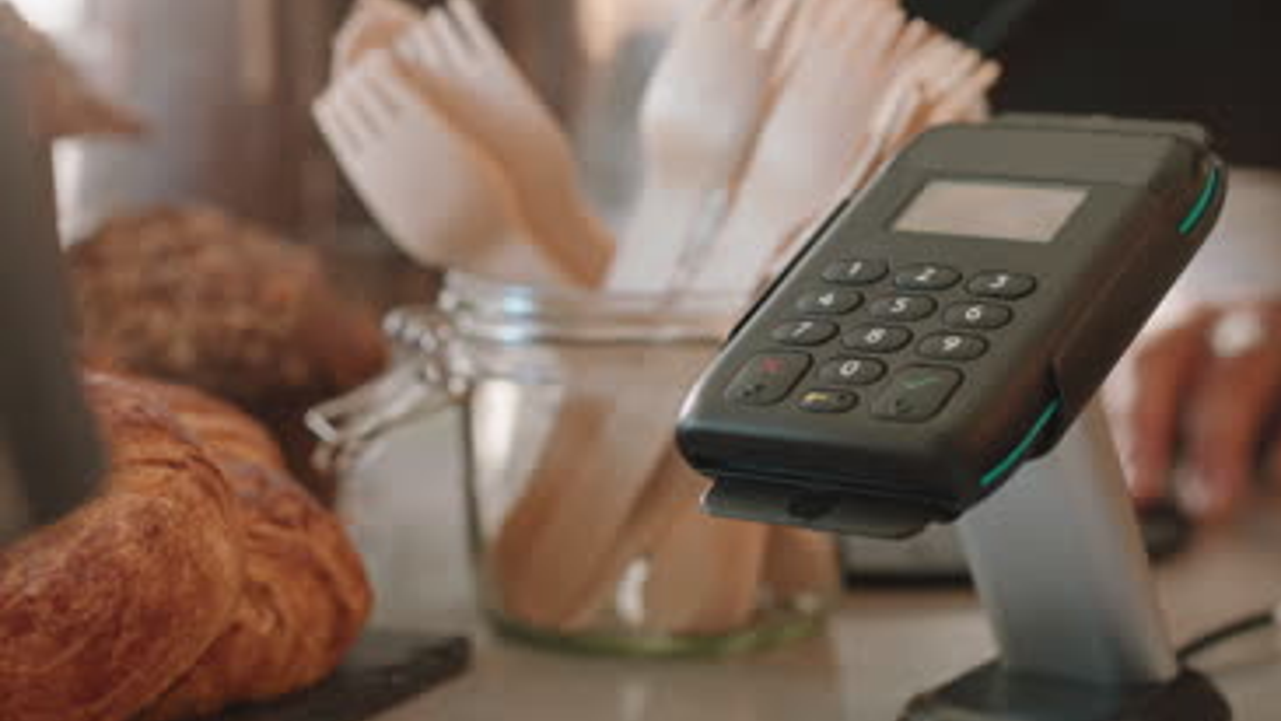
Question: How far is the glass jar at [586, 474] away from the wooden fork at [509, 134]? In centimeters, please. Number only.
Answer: 8.6

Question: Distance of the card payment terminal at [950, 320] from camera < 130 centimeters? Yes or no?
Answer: yes

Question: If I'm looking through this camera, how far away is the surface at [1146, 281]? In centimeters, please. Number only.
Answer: 76.6

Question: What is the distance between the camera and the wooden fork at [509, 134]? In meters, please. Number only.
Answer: 0.903

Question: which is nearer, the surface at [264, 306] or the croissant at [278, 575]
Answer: croissant at [278, 575]

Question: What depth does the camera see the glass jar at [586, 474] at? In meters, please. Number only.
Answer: 0.899

